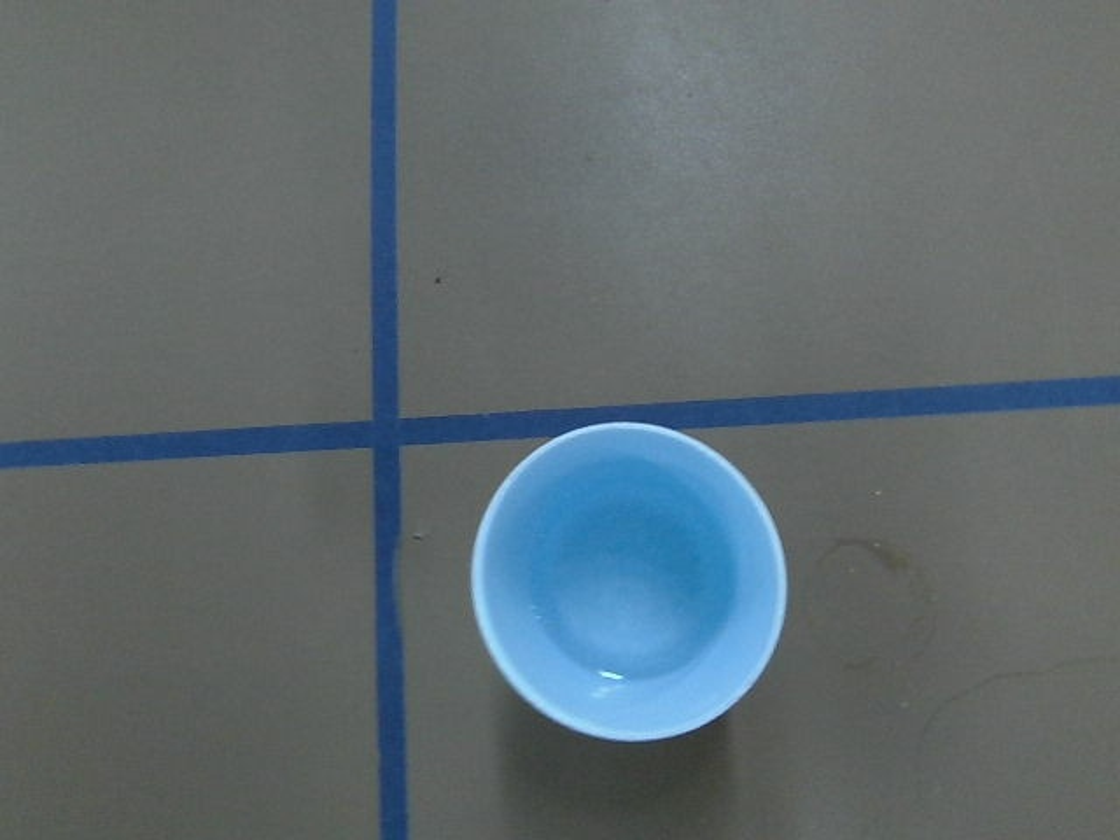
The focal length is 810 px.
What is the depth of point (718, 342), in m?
0.29
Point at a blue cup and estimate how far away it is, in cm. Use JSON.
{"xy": [627, 569], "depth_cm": 27.3}
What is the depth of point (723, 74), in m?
0.31
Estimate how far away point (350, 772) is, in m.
0.27
